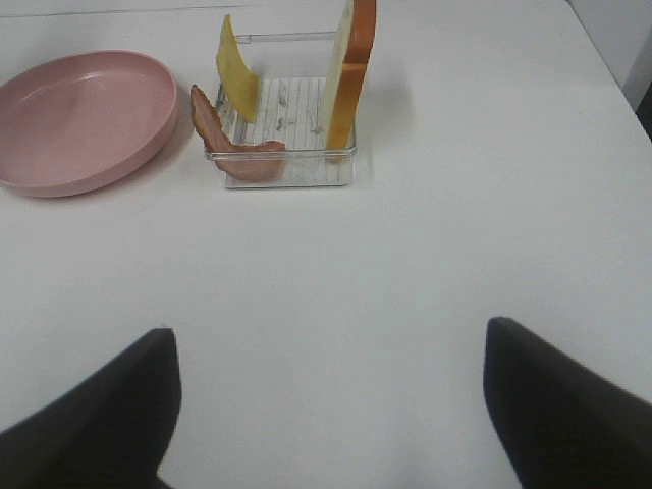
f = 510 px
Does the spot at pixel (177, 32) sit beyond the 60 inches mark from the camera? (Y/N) N.
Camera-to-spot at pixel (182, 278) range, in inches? 16.4
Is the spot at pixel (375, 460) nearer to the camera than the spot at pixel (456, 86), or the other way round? spot at pixel (375, 460)
